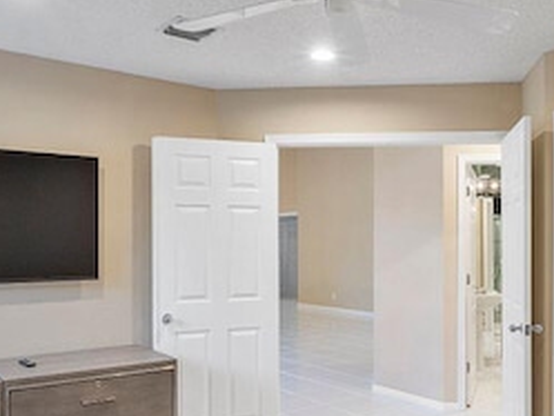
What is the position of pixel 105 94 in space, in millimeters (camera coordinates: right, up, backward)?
(-995, 669, -4107)

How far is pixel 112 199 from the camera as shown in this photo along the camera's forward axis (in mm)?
4111

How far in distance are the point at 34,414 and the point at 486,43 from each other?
2.87 meters

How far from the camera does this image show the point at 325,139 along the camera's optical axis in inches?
172

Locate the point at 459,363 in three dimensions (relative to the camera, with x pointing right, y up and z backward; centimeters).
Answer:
(151, -128, -507)

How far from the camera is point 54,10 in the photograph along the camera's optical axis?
309cm

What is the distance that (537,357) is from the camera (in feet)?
11.2

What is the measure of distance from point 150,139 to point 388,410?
2804 mm

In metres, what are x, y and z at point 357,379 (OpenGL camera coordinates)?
(0.81, -1.69, -6.22)

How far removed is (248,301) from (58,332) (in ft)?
3.64

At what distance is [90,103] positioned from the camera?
4.05 metres

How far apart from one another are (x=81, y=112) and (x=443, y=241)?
2.90 meters

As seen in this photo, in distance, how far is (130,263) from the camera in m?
4.15

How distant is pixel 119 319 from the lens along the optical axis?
13.4 ft

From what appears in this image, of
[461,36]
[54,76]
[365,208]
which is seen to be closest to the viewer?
[461,36]

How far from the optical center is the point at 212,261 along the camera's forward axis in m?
4.14

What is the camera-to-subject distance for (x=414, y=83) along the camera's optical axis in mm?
4195

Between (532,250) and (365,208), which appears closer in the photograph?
(532,250)

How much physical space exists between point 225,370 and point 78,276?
1049mm

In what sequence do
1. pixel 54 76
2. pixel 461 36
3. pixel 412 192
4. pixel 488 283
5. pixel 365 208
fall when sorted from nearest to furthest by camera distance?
pixel 461 36, pixel 54 76, pixel 412 192, pixel 488 283, pixel 365 208

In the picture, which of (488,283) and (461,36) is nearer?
(461,36)

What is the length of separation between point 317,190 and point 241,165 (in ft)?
22.6

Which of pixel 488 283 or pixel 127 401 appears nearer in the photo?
pixel 127 401
